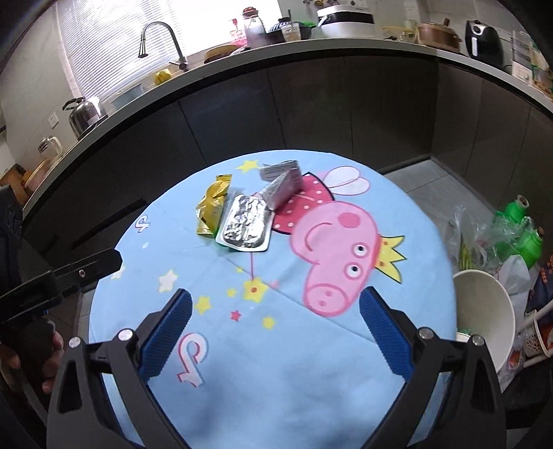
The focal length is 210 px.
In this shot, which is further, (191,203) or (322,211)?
(191,203)

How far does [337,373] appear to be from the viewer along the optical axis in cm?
15.1

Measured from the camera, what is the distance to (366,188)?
29.2 cm

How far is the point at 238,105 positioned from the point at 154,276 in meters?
0.676

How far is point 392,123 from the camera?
0.905 m

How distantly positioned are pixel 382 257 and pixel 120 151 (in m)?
0.924

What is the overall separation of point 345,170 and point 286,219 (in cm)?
13.8

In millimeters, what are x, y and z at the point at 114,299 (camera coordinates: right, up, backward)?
(-269, -115, -261)

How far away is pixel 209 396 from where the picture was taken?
155mm

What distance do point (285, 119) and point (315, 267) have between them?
2.408 ft

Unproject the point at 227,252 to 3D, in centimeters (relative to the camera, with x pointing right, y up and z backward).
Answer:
(-6.6, -3.0, -27.6)

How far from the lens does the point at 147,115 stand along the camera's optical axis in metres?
0.592

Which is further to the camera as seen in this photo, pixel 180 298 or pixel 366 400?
pixel 366 400

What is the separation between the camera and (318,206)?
29.2cm

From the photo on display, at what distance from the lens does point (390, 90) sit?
0.767 metres

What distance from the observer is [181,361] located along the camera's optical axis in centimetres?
18.5

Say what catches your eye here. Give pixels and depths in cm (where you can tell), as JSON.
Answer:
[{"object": "cluttered counter", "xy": [311, 45]}, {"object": "white paper bowl", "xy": [491, 311]}, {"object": "yellow snack wrapper", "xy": [213, 207], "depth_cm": 29.7}, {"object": "table stand green bottles", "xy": [528, 246]}, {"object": "silver foil blister pack", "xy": [246, 226], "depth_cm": 28.3}, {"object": "folded grey paper leaflet", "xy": [282, 183], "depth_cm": 28.8}]

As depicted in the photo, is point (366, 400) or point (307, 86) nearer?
point (366, 400)
